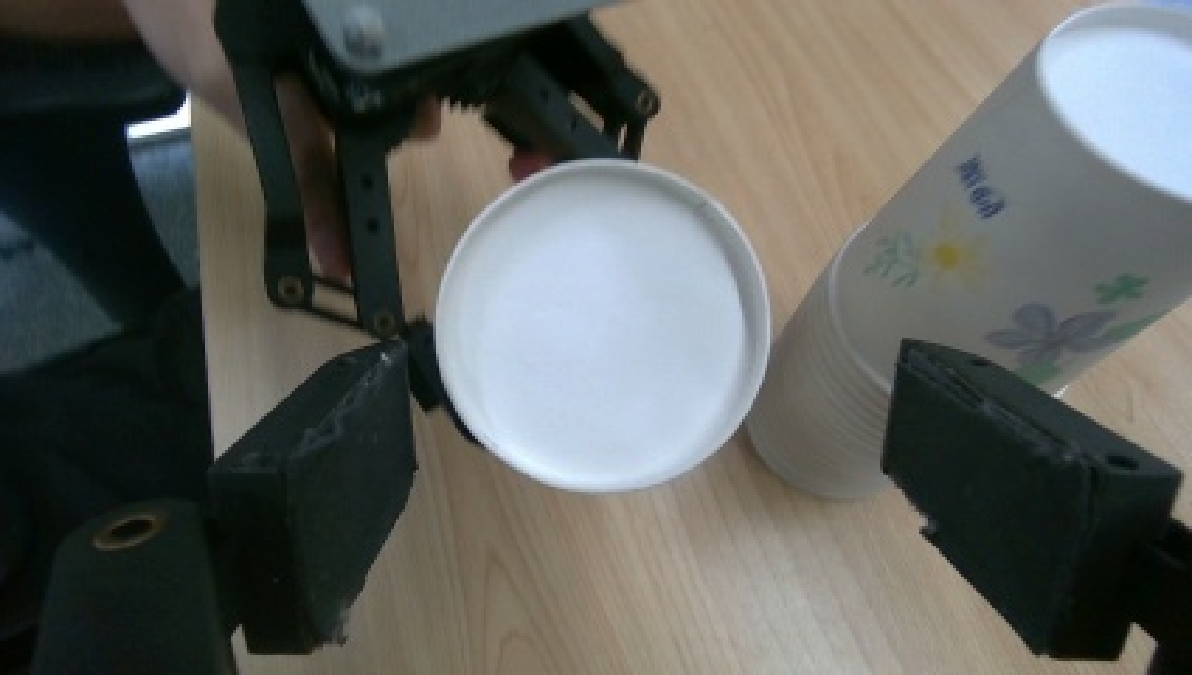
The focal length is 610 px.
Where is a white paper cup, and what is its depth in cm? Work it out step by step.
Location: (603, 313)
Endpoints: (603, 161), (603, 490)
Apparent span = 490 - 161 = 329 px
Real span: about 7.9 cm
Depth = focal length * real span / apparent span = 610 * 7.9 / 329 = 14.6 cm
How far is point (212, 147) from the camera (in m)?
0.334
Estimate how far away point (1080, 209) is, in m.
0.110
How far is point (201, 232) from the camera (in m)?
0.309
